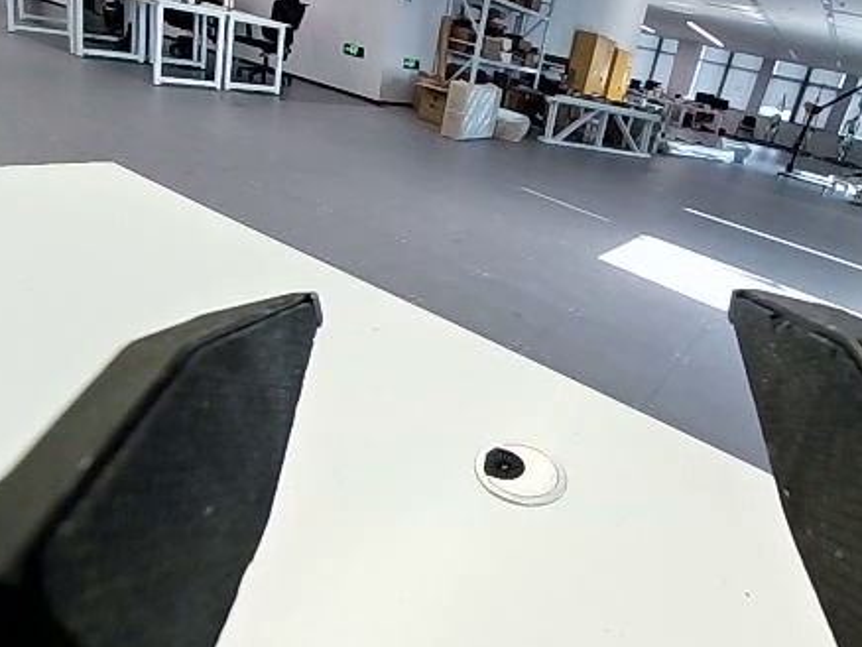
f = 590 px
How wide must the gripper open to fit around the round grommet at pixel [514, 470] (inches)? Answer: 2.2 inches.
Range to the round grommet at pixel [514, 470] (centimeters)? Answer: 36.8 centimeters.
